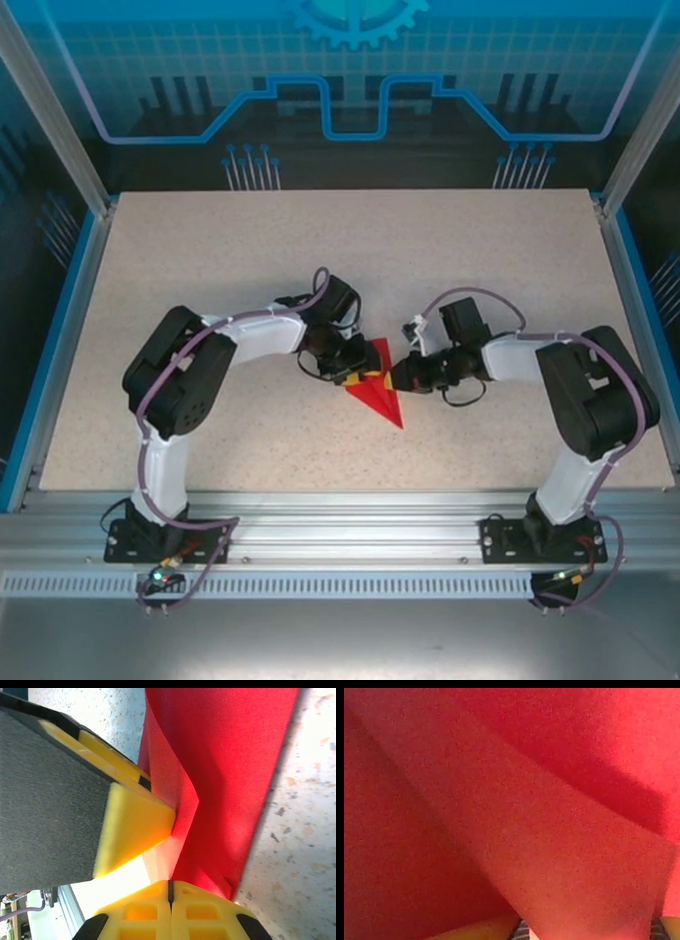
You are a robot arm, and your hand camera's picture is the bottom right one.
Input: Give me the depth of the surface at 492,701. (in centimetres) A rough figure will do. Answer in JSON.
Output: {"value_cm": 6}
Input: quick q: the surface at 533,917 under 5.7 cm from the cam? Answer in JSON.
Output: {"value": false}
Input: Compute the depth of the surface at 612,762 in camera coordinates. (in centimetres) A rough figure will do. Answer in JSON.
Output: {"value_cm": 8}
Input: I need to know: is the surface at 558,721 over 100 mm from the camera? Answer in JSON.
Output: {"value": false}
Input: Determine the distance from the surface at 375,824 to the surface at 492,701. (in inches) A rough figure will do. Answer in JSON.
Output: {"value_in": 1}
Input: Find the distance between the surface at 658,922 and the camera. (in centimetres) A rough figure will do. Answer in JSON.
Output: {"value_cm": 8}
